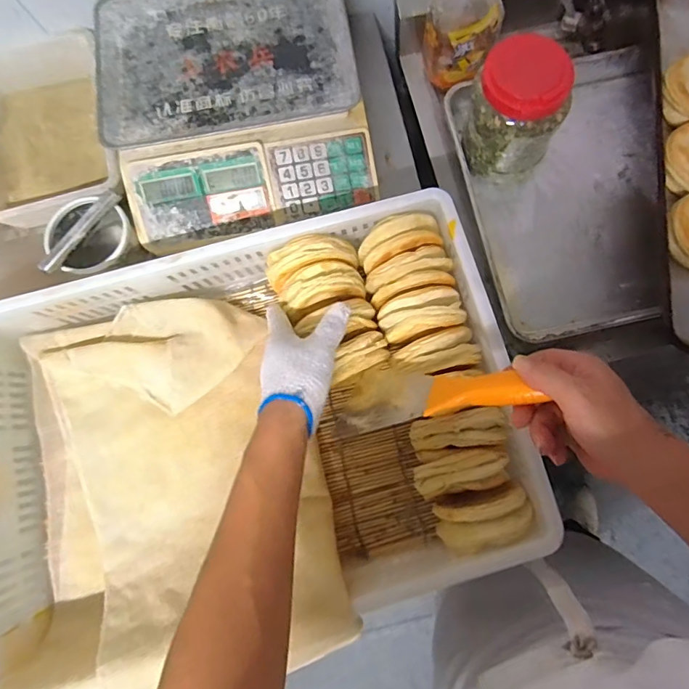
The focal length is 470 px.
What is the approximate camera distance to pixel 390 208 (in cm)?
56.5

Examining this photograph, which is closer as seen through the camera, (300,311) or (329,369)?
(329,369)

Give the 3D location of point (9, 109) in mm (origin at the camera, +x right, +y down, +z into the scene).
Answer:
(-522, -379, 757)

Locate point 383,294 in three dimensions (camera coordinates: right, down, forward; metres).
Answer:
(0.050, -0.066, 0.562)

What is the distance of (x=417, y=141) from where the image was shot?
707mm

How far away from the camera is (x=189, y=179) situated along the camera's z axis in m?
0.64

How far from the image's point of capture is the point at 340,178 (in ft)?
2.05

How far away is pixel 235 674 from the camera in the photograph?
354 millimetres

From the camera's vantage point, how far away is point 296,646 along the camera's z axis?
50.5cm

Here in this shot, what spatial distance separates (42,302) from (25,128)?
1.125ft

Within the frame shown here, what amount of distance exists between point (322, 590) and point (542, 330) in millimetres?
421

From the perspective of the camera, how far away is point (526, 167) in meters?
0.64

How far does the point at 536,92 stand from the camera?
51.8 cm

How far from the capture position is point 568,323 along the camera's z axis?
0.65 metres

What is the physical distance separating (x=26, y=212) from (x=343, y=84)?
0.48 m

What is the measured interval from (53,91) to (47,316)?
0.41 m

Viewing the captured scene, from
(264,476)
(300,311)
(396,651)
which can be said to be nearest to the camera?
(264,476)

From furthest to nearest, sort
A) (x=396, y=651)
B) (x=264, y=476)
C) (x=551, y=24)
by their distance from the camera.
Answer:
1. (x=396, y=651)
2. (x=551, y=24)
3. (x=264, y=476)

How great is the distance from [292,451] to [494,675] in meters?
0.29

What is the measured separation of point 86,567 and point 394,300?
48.5 cm

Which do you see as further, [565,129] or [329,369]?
[565,129]

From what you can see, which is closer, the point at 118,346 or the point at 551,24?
the point at 118,346

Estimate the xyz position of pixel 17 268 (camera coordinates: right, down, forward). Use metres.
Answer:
(-0.484, -0.123, 0.751)
